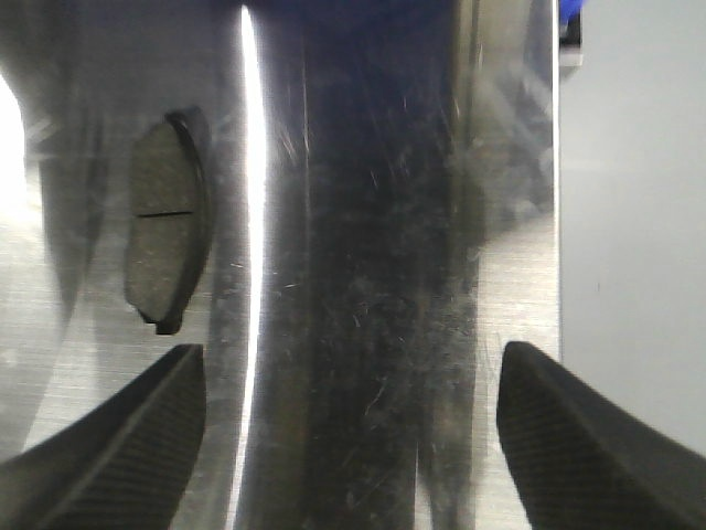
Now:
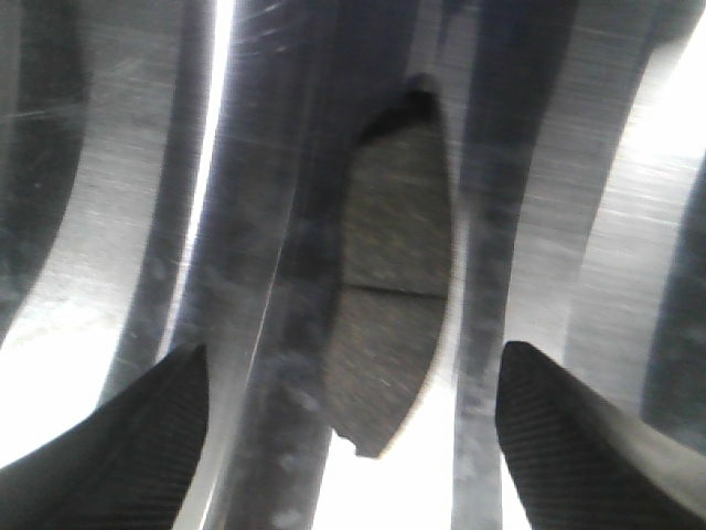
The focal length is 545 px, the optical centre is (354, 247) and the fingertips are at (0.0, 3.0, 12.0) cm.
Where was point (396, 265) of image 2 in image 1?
[159, 197]
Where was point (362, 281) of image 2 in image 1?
[142, 210]
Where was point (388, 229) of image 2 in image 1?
[153, 178]
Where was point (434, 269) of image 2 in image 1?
[181, 196]
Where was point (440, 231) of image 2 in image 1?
[182, 174]
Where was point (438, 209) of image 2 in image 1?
[180, 162]
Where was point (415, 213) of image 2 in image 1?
[167, 167]
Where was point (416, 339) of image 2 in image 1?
[175, 239]
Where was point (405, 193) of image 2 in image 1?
[160, 157]
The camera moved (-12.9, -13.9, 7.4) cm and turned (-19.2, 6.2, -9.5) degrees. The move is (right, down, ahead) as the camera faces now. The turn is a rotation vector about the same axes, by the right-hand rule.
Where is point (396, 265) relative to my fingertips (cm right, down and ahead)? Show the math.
In image 1: (159, 197)
Lens distortion: small
Corrected for the turn = (159, 197) rotated by (19.2, -6.2, 9.5) degrees = (93, -52)
Disparity in y = -52 - 265 = -317 px
Pixels from centre = -52 - 247 = -299 px
Depth = (focal length · move down - pixels from centre · move ahead) / disparity = (545 · (-13.9) - (-299) · 7.4) / (-317) = (-7575.5 - (-2212.6)) / (-317) = -5362.9 / (-317) = 16.9 cm
Right of the camera = (x - centre x) · depth / focal length = (396 - 354) · 16.9 / 545 = 1.3 cm
Down from the camera = (y - centre y) · depth / focal length = (265 - 247) · 16.9 / 545 = 0.6 cm
Offset = (right, down, depth) - fingertips = (1.3, 0.6, 16.9) - (0.0, 3.0, 12.0) = (1.3, -2.4, 4.9) cm
Would closing now pinch that exact spot? no
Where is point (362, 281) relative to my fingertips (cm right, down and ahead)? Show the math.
In image 1: (142, 210)
Lens distortion: small
Corrected for the turn = (142, 210) rotated by (19.2, -6.2, 9.5) degrees = (72, -39)
Disparity in y = -39 - 281 = -320 px
Pixels from centre = -39 - 247 = -286 px
Depth = (focal length · move down - pixels from centre · move ahead) / disparity = (545 · (-13.9) - (-286) · 7.4) / (-320) = (-7575.5 - (-2116.4)) / (-320) = -5459.1 / (-320) = 17.1 cm
Right of the camera = (x - centre x) · depth / focal length = (362 - 354) · 17.1 / 545 = 0.3 cm
Down from the camera = (y - centre y) · depth / focal length = (281 - 247) · 17.1 / 545 = 1.1 cm
Offset = (right, down, depth) - fingertips = (0.3, 1.1, 17.1) - (0.0, 3.0, 12.0) = (0.3, -1.9, 5.1) cm
Would closing now pinch that exact spot? no
